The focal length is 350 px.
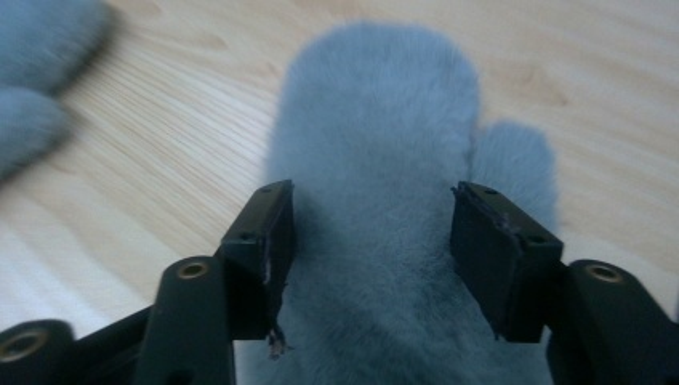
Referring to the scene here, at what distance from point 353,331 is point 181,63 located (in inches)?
6.25

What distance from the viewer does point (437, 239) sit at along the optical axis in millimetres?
101

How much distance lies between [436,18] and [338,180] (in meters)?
0.14

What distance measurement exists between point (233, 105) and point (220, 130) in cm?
1.5

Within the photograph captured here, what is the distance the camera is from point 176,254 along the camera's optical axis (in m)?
0.13

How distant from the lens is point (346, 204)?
104 millimetres

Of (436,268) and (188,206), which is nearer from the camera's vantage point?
(436,268)

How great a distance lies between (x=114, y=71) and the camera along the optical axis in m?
0.17

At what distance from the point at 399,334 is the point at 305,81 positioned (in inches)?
3.97

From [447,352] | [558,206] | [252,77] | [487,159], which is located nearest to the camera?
[447,352]

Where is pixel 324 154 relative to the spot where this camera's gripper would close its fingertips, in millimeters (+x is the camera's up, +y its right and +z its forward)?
(19, -14, 3)

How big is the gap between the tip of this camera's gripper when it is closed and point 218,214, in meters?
0.06

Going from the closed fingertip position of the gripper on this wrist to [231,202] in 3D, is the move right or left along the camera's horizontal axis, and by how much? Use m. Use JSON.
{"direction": "left", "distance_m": 0.053}

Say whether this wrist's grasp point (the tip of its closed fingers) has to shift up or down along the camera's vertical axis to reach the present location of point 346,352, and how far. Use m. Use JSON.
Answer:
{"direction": "down", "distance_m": 0.034}

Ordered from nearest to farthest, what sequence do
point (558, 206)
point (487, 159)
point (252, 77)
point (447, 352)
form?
point (447, 352), point (487, 159), point (558, 206), point (252, 77)

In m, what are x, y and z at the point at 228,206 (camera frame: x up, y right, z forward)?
(-0.006, -0.045, 0.141)

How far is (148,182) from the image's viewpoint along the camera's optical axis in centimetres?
14.6

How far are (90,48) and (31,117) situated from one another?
2.01 inches

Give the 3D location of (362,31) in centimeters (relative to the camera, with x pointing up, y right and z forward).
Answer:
(6.8, 1.0, 14.8)

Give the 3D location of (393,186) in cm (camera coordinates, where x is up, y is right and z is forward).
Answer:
(0.2, 1.6, 10.4)

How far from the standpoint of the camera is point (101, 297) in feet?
0.41

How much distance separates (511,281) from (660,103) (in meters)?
0.17

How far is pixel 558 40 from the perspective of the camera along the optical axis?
18.4 cm

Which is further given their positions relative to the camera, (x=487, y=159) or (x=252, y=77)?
(x=252, y=77)

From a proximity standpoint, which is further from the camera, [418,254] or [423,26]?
[423,26]

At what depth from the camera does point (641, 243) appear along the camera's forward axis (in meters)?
0.13

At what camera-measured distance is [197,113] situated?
0.533ft
